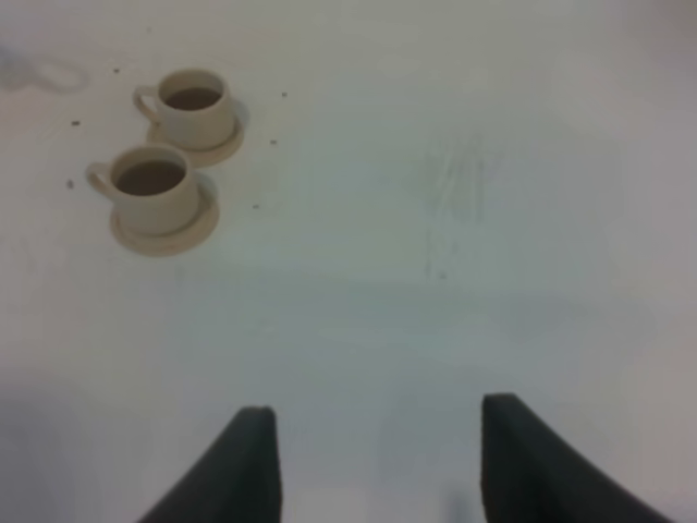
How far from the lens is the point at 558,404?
1.326 feet

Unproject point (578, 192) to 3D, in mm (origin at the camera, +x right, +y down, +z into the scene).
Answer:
(176, -54, 515)

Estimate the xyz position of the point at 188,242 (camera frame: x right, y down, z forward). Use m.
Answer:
(-0.114, -0.014, 0.468)

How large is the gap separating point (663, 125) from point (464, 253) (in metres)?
0.234

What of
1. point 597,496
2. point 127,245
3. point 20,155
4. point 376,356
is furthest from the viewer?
point 20,155

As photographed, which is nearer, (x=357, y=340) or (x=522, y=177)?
(x=357, y=340)

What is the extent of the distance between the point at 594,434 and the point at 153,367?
0.267 m

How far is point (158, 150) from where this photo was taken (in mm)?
456

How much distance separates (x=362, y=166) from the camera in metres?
0.525

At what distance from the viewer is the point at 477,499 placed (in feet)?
1.206

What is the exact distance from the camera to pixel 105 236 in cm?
47.1

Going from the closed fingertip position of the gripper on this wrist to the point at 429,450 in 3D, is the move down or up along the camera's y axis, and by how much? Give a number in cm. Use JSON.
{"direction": "down", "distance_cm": 7.8}

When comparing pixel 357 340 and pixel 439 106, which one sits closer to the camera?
pixel 357 340

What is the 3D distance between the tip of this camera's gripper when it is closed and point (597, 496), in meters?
0.047

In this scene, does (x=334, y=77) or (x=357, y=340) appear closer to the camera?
(x=357, y=340)

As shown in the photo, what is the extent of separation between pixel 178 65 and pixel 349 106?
15.8cm

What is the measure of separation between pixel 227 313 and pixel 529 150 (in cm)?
27.9

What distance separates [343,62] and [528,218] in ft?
0.758

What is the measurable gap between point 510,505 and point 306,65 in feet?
1.796

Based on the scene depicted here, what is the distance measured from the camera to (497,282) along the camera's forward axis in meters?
0.459

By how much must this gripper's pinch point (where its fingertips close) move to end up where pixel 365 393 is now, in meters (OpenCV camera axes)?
(0.006, 0.050, 0.284)

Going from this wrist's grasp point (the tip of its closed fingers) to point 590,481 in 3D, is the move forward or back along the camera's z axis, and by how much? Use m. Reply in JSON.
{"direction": "back", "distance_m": 0.033}

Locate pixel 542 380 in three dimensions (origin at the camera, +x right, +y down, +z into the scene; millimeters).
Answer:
(119, 73, 414)

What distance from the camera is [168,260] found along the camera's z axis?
460mm

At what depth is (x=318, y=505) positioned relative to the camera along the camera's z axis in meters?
0.363

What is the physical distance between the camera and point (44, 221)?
0.477 meters

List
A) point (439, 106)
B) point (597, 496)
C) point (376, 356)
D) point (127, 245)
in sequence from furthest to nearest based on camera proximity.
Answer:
point (439, 106), point (127, 245), point (376, 356), point (597, 496)
